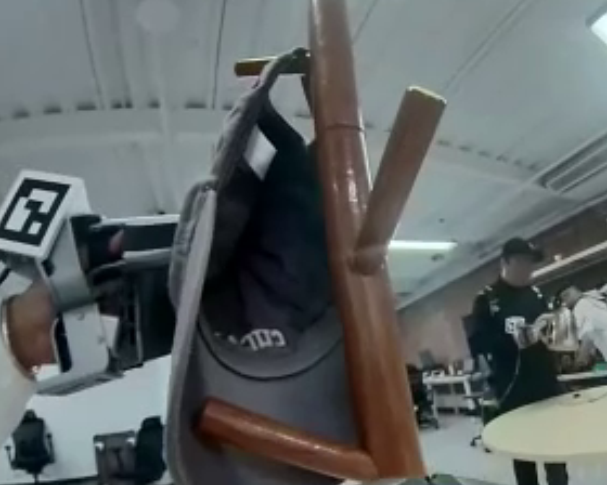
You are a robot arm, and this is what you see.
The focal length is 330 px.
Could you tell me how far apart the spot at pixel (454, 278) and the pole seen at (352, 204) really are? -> 531.0 centimeters
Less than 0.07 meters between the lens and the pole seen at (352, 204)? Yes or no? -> No
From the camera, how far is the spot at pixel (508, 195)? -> 310.4 centimeters
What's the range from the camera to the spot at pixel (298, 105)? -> 225.2 centimeters
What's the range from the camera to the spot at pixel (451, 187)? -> 317.0 centimeters
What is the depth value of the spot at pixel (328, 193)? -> 18.6 centimeters
